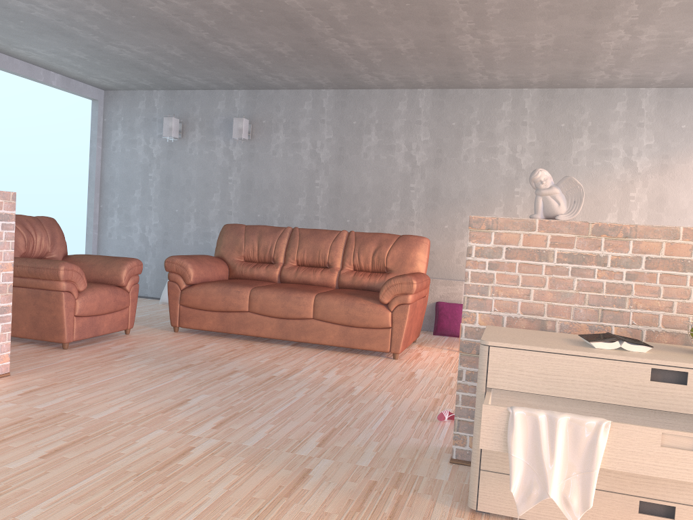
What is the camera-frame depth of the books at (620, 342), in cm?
210.9
